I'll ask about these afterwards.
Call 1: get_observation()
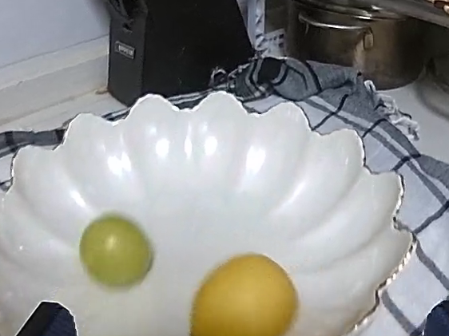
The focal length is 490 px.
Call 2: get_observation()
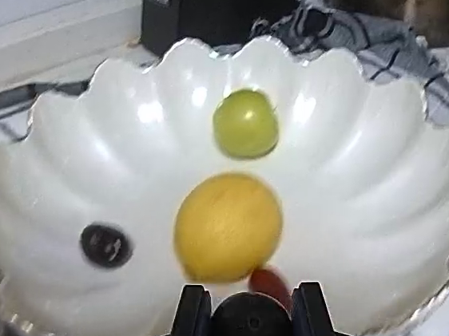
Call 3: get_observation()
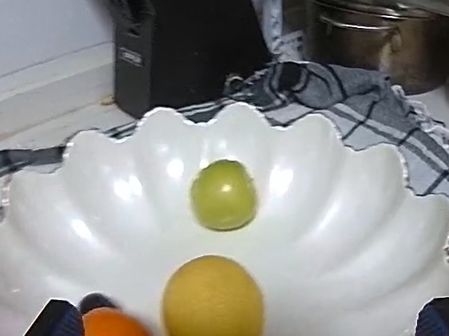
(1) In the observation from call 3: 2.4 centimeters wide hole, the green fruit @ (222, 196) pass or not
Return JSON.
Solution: {"estimate": false}
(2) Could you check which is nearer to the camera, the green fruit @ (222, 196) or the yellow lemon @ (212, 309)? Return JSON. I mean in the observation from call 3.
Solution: {"estimate": "yellow lemon"}
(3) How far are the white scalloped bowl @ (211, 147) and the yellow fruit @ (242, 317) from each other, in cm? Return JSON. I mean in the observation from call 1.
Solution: {"estimate_cm": 18.5}
